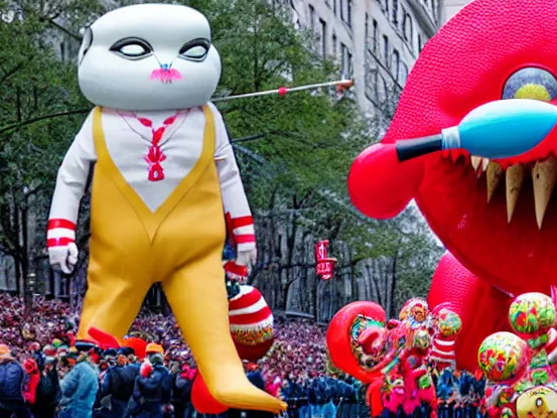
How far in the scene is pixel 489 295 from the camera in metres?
14.7

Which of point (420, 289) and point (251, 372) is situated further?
point (420, 289)

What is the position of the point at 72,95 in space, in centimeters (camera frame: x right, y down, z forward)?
(-356, -196, 2616)

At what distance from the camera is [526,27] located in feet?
42.0

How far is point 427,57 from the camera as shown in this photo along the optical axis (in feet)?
43.0

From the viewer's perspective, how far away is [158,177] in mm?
11428

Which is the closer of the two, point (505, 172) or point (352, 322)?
point (505, 172)

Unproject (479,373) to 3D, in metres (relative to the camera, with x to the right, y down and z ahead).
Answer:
(1.79, 1.46, 13.35)

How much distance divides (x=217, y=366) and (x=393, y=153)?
246cm

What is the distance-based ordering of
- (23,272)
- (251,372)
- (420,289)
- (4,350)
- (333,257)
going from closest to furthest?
(4,350), (251,372), (23,272), (333,257), (420,289)

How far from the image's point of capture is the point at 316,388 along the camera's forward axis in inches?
1005

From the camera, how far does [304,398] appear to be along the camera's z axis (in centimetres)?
2538

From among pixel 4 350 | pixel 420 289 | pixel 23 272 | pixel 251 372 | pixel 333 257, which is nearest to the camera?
pixel 4 350

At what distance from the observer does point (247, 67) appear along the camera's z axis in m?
29.9

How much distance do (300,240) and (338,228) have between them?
7689 mm

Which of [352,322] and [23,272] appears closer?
[352,322]

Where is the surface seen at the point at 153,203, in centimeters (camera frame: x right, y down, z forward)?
(-94, -4, 1144)

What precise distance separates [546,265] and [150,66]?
14.0 feet

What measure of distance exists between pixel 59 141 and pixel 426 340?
1236cm

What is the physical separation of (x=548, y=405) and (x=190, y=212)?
128 inches

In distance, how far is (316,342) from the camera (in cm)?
3601

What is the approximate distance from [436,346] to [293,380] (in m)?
10.7

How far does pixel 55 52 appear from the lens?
27124 mm
